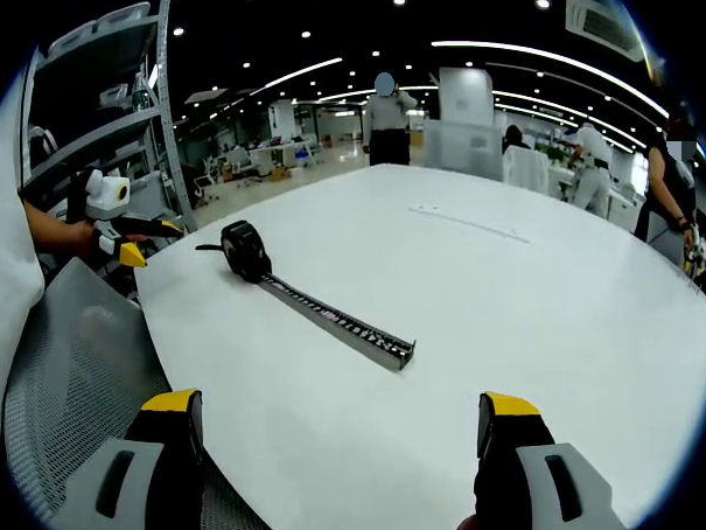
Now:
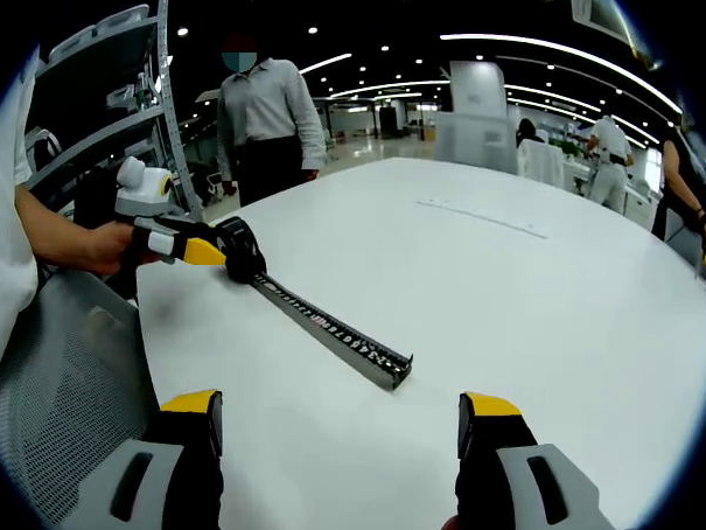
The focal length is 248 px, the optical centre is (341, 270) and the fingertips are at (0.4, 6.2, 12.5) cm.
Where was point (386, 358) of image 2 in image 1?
[392, 344]
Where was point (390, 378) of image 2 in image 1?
[397, 361]
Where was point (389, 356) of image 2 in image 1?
[394, 343]
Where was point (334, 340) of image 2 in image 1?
[343, 331]
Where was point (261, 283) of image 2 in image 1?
[269, 282]
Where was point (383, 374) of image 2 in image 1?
[390, 357]
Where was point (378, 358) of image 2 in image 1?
[385, 345]
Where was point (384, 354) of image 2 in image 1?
[390, 341]
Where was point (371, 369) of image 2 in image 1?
[378, 354]
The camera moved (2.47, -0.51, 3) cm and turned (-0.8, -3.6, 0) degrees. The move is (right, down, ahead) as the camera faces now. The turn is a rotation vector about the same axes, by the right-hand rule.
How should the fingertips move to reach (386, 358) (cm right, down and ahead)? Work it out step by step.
Match in image 1: (392, 344)
Lens distortion: small
With the camera's turn undone = (392, 344) rotated by (0.8, 3.6, 0) degrees = (408, 341)
Shift in x = 408 − 386 = 22 px
Pixels from centre = 408 − 341 = 67 px
Depth = (focal length × move right − pixels from centre × move ahead) ÷ shift = (248 × 2.47 − 67 × 3) ÷ 22 = (612.56 − 201) ÷ 22 = 411.56 ÷ 22 = 18.7 cm
Right of the camera ≈ 3.6 cm
Down from the camera ≈ 7.0 cm
From the fingertips = (right, down, depth) − fingertips = (3.6, 7.0, 18.7) − (0.4, 6.2, 12.5) = (3.2, 0.8, 6.2) cm
Between the fingers? no
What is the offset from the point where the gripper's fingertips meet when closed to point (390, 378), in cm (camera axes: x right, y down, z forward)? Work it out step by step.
Match in image 1: (397, 361)
Lens distortion: small
With the camera's turn undone = (397, 361) rotated by (0.8, 3.6, 0) degrees = (413, 359)
Shift in x = 413 − 390 = 23 px
Pixels from centre = 413 − 341 = 72 px
Depth = (focal length × move right − pixels from centre × move ahead) ÷ shift = (248 × 2.47 − 72 × 3) ÷ 23 = (612.56 − 216) ÷ 23 = 396.56 ÷ 23 = 17.2 cm
Right of the camera ≈ 3.7 cm
Down from the camera ≈ 8.2 cm
From the fingertips = (right, down, depth) − fingertips = (3.7, 8.2, 17.2) − (0.4, 6.2, 12.5) = (3.3, 2.0, 4.7) cm
Between the fingers? no
